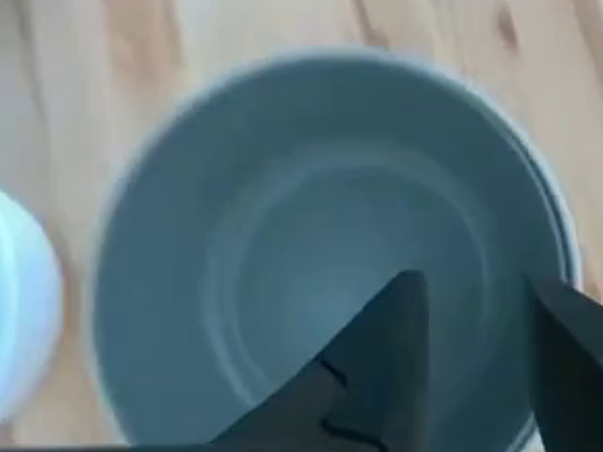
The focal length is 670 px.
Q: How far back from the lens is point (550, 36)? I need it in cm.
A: 31.8 cm
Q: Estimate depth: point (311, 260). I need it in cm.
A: 29.1 cm
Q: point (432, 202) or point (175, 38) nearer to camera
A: point (432, 202)
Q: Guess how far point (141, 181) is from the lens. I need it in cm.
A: 24.8 cm
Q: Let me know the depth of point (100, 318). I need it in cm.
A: 24.0 cm
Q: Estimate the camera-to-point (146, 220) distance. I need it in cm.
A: 25.5 cm
